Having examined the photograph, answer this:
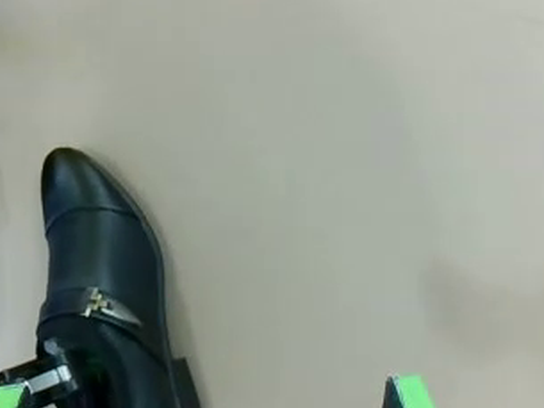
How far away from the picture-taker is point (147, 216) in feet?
1.727

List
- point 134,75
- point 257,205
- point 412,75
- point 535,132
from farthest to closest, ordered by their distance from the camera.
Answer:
point 134,75, point 257,205, point 412,75, point 535,132

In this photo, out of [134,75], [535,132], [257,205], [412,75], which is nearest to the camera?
[535,132]

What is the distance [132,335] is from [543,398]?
29.2 cm

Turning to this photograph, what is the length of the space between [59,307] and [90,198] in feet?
0.312

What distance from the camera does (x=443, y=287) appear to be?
44.3 centimetres

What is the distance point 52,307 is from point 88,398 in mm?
71

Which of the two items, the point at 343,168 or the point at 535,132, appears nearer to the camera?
the point at 535,132

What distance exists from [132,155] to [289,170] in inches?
5.48

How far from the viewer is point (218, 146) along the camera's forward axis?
50.9 centimetres

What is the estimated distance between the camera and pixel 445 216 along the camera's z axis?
446 millimetres

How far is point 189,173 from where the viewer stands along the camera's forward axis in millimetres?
516

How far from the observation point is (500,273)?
1.410 feet

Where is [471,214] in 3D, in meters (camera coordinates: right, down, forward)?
(0.140, 0.007, 0.440)

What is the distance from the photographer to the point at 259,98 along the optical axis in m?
0.500

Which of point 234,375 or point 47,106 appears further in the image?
point 47,106

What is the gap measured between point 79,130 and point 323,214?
0.235 meters

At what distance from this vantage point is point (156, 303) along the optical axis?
1.565 feet

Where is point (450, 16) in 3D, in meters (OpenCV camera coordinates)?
(0.133, -0.136, 0.453)

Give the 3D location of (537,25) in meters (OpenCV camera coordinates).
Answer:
(0.194, -0.127, 0.431)

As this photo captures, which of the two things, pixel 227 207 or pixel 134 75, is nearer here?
pixel 227 207

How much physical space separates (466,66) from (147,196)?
10.74 inches

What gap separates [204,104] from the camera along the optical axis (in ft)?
1.692
